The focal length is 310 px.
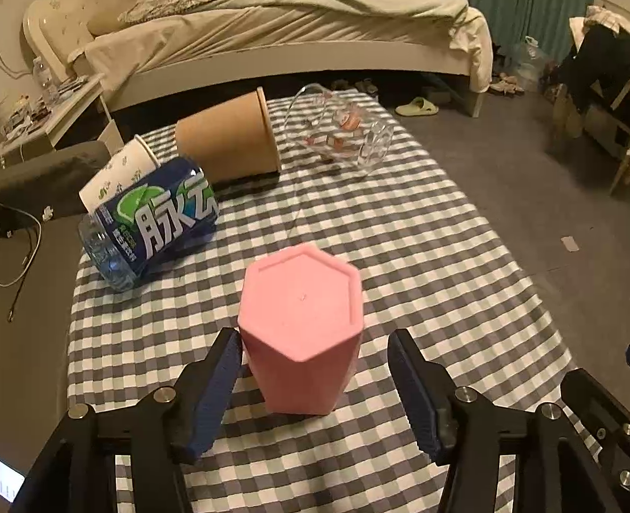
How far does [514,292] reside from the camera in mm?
221

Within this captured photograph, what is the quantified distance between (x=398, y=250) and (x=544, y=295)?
33.42 inches

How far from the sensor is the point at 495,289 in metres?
0.223

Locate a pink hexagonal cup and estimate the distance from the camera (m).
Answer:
(302, 329), 0.110 m

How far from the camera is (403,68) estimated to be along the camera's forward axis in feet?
3.884

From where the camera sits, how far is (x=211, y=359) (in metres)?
0.092

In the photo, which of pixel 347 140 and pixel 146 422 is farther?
pixel 347 140

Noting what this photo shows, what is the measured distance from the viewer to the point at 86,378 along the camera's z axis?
179 mm

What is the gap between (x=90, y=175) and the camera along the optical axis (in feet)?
1.819

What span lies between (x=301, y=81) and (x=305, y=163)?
1.369 meters

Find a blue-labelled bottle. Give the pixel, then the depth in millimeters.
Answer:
(154, 222), 207 millimeters

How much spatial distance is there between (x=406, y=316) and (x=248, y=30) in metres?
1.268

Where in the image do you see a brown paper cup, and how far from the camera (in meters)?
(229, 140), 0.251 meters

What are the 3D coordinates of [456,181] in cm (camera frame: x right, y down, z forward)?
(54.6, -28.8, 108.9)

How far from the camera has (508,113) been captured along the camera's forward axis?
1523 mm

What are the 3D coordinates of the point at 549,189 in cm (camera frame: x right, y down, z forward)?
(106.2, -30.0, 108.3)

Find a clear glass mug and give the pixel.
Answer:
[340, 132]

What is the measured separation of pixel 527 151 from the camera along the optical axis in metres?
1.266

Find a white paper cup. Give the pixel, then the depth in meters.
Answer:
[116, 175], 0.234 meters

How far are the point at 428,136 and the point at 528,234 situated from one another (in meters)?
0.640

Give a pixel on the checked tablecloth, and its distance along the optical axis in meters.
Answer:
[305,490], 0.146 meters

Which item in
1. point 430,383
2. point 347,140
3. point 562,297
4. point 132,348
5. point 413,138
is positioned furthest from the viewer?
point 562,297

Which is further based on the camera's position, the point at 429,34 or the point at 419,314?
the point at 429,34
